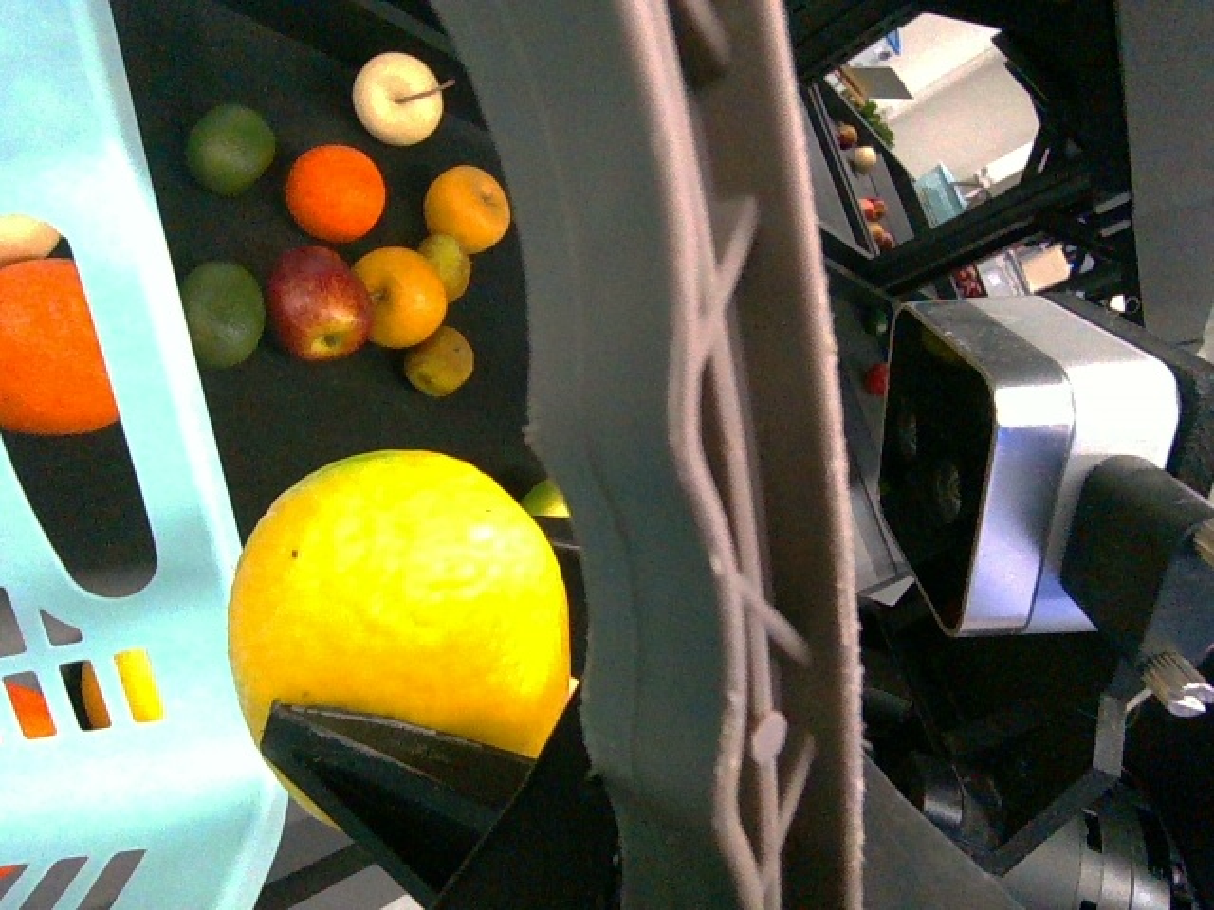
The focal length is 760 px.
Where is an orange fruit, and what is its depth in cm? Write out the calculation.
Location: (334, 184)
Endpoints: (287, 193), (386, 193)
Span in pixels = 386 - 287 = 99 px
Real span ≈ 7.7 cm
Distance = focal length * real span / span in pixels = 760 * 7.7 / 99 = 59.1 cm
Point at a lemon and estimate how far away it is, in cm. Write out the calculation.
Location: (399, 588)
Endpoints: (232, 590), (566, 608)
Span in pixels = sqrt((566 - 232)^2 + (608 - 590)^2) = 334 px
Real span ≈ 5.3 cm
Distance = focal length * real span / span in pixels = 760 * 5.3 / 334 = 12.1 cm
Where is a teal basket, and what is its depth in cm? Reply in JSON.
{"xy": [158, 814], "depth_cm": 23.2}
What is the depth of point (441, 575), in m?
0.11
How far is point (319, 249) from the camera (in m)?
0.56
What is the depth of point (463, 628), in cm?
11.2
